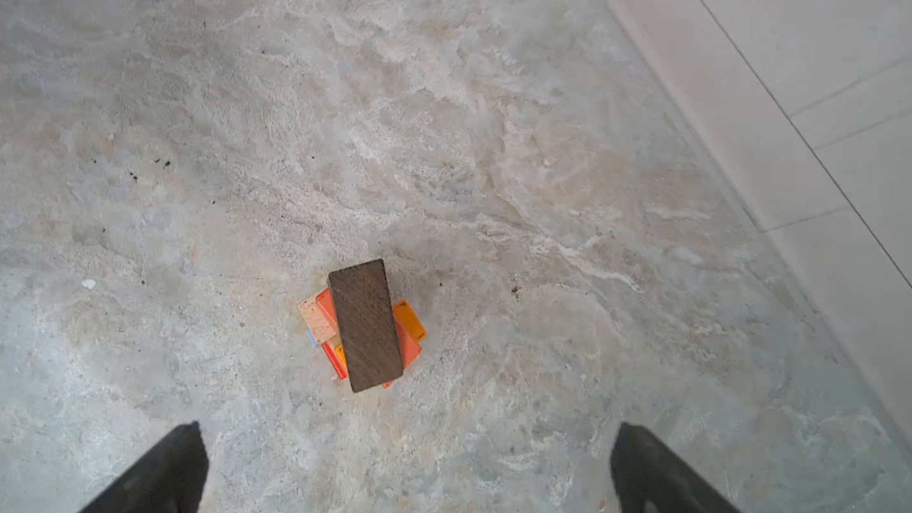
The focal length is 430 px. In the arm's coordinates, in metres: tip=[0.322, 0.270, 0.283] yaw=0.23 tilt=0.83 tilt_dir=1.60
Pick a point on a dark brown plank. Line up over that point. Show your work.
Dark brown plank: at (366, 324)
Where the gripper would land: (331, 396)
Gap right in the image ≈ 0.009 m
Gap up in the image ≈ 0.039 m
Image right, in the arm's axes = (cos(yaw), sin(yaw)) = (cos(0.23), sin(0.23)) = (0.974, 0.228)
Image up, in the arm's axes = (-sin(yaw), cos(yaw)) = (-0.228, 0.974)
Move = gap right · image right + gap up · image up = 0.009 · (0.974, 0.228) + 0.039 · (-0.228, 0.974) = (0.000, 0.040) m
Goal = tip + move = (0.322, 0.270) + (0.000, 0.040) = (0.322, 0.310) m
Distance to move = √(0.000² + 0.040²) = 0.040 m
Lined up before moving (within 0.02 m)? 0.040 ≥ 0.02, so no
